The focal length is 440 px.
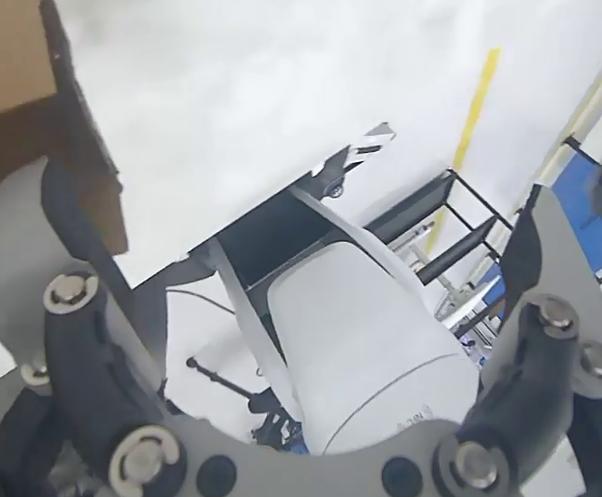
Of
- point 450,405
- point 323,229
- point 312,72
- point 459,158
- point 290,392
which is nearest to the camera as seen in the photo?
point 312,72

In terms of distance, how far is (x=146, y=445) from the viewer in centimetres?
6.3

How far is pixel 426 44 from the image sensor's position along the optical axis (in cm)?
37.1

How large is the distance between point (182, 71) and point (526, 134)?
322.2 cm

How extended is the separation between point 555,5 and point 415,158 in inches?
68.86

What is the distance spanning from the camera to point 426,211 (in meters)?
2.71

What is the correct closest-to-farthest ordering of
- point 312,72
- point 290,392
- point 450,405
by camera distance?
point 312,72 → point 450,405 → point 290,392

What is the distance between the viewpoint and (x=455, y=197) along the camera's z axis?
9.469 feet

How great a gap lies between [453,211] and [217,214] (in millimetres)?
2707

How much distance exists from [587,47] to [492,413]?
3.07m

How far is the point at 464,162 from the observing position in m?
2.66

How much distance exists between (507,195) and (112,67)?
4113 millimetres

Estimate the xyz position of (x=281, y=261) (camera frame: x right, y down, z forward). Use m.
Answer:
(-0.029, 0.018, 0.679)

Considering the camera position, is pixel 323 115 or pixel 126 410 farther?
pixel 323 115

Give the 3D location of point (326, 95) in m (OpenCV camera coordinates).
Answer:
(0.021, -0.127, 0.347)

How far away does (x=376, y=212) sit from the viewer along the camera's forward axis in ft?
8.02

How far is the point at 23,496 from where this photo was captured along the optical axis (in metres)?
0.08

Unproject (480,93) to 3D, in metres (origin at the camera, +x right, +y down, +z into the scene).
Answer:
(0.880, -0.747, 1.997)

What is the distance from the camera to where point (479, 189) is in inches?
127.43

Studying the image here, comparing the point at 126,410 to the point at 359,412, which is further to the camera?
the point at 359,412

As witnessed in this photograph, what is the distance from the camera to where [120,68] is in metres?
0.22

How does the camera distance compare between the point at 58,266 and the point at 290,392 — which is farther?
the point at 290,392

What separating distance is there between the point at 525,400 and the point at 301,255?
60.2cm
